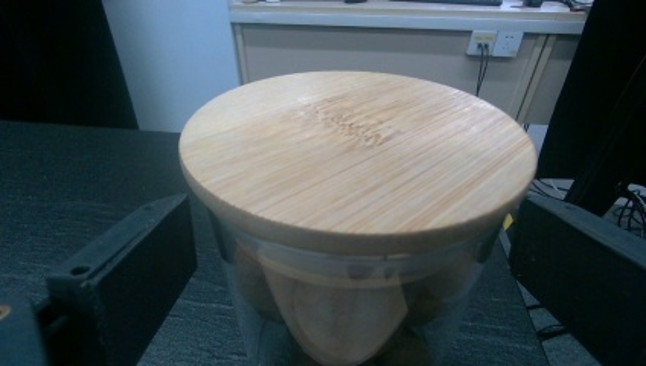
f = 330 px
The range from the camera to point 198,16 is 54.5 inches.
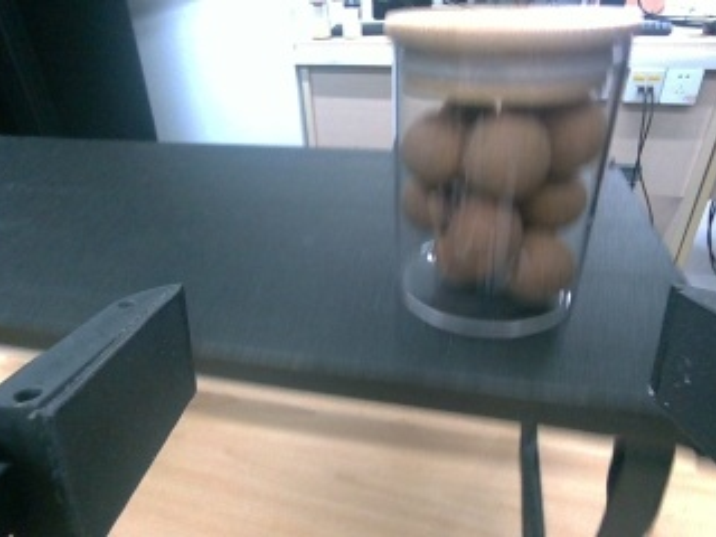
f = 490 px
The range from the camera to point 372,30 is 58.7 inches.
